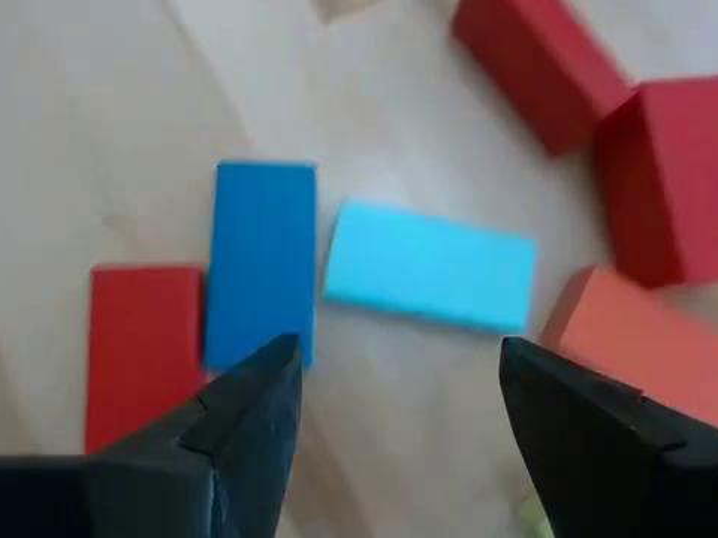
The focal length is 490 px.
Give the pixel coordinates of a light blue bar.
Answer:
(431, 268)

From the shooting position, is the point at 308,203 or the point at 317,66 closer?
the point at 308,203

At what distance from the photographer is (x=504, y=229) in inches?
6.31

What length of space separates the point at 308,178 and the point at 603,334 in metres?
0.098

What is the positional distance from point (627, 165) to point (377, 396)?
105 millimetres

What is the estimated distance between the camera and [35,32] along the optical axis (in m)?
0.160

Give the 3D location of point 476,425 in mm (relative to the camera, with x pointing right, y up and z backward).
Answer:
(36, -48, -149)

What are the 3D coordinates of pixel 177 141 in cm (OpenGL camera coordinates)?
(-5.9, 4.2, -15.8)

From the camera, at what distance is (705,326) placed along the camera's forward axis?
145mm

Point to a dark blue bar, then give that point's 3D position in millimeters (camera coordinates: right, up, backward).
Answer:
(261,262), at (-28, 2, -138)

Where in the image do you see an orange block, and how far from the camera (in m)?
(652,351), 0.142 m

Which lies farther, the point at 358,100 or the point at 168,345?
the point at 358,100

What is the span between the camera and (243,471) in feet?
0.221

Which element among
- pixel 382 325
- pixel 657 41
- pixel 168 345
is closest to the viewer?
pixel 168 345

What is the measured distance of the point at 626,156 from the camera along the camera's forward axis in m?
0.148

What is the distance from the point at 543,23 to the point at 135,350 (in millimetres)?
149

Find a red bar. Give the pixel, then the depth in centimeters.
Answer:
(144, 351), 13.1 centimeters

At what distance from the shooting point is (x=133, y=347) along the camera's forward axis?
131 mm

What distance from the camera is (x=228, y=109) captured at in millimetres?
161

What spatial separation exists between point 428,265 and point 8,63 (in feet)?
0.496

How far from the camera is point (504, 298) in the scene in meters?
0.141
